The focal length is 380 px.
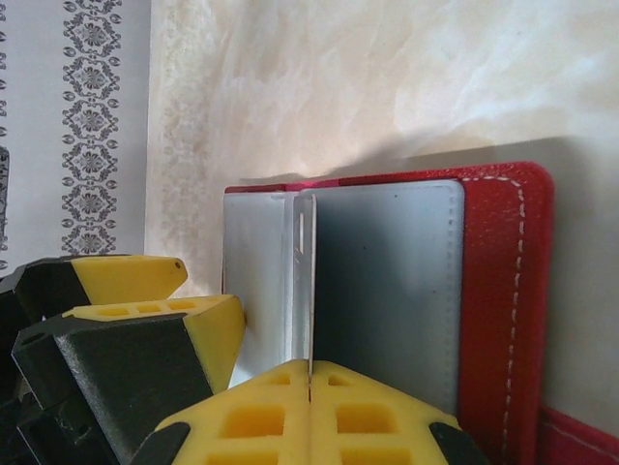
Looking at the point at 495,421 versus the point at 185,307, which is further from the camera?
the point at 185,307

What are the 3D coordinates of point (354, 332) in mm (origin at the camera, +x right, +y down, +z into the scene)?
(12, 25, 98)

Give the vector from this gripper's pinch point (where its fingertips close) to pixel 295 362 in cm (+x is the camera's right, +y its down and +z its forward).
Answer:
(-0.4, -0.6, -0.5)

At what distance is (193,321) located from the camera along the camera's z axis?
0.13 m

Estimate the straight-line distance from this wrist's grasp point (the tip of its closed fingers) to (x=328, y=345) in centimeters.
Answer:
1.6

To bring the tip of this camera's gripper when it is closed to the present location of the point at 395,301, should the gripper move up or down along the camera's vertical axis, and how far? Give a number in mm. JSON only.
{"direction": "up", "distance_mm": 21}

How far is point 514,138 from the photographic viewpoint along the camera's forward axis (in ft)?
0.23

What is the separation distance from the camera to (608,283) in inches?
2.25

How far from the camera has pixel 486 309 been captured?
0.221 feet

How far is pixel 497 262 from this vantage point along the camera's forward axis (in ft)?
0.21

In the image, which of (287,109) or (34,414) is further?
(287,109)

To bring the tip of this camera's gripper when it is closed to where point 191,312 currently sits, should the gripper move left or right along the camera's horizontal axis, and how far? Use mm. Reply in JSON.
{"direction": "left", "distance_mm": 42}

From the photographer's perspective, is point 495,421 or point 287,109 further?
point 287,109

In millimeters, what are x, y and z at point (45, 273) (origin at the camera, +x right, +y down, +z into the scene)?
(-143, 20, 204)

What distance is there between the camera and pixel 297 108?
0.14 m

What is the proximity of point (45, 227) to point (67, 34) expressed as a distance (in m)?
0.27

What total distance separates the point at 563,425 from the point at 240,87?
19.3 cm

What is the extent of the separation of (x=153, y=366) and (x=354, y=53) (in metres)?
0.12

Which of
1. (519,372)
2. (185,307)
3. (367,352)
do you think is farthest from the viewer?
(185,307)

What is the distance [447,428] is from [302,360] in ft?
0.12

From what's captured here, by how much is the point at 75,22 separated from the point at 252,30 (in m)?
0.49

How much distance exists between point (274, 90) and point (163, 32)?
1.082ft

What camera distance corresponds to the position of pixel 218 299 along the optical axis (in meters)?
0.15

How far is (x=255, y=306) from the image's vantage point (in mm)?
154

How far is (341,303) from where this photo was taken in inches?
4.04

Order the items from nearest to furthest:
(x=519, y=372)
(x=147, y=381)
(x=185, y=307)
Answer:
(x=519, y=372)
(x=147, y=381)
(x=185, y=307)

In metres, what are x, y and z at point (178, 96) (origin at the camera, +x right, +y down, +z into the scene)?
(-0.119, -0.127, 0.342)
